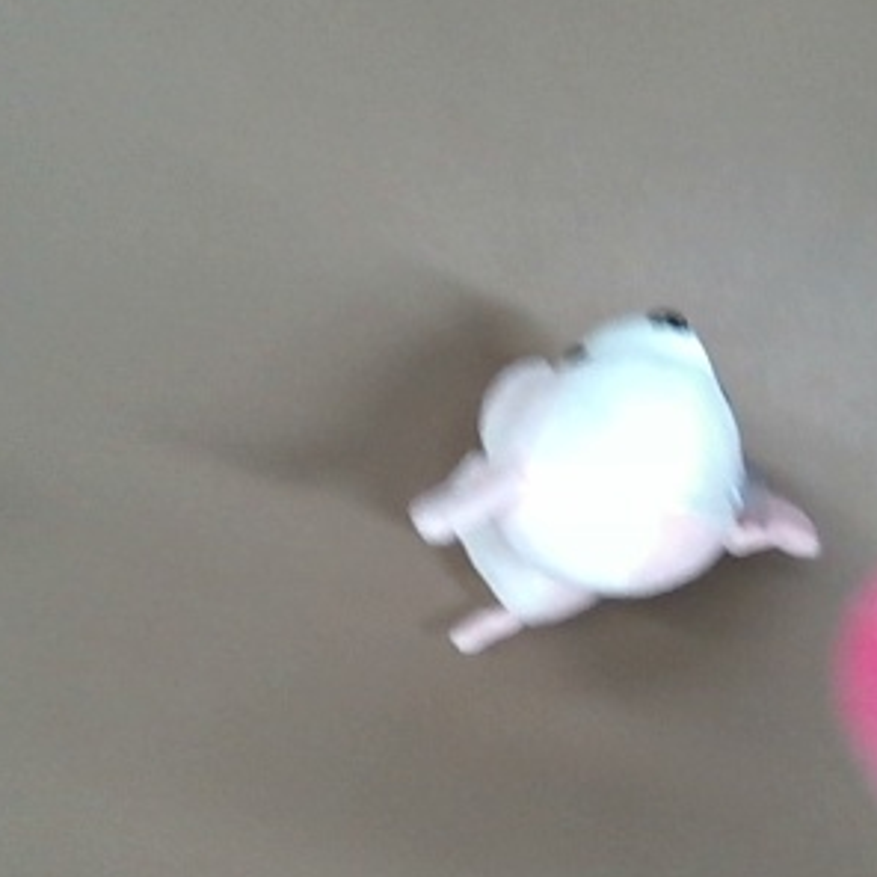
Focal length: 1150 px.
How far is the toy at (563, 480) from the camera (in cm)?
46.3
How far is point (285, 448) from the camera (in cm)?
55.0
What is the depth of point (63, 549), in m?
0.533
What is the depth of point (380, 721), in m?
0.596
